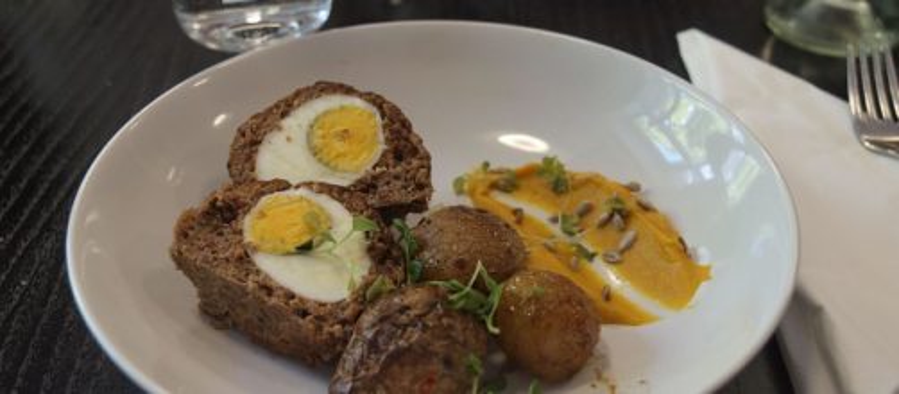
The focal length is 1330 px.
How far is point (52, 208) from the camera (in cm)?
56.2
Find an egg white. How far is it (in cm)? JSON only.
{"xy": [317, 262], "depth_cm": 47.0}
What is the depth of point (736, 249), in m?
0.508
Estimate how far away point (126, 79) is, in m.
0.665
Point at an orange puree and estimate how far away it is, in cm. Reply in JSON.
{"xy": [557, 249], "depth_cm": 53.0}
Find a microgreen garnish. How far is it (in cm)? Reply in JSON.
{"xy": [475, 296], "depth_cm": 44.8}
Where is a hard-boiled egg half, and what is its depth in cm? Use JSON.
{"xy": [307, 244], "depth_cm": 47.4}
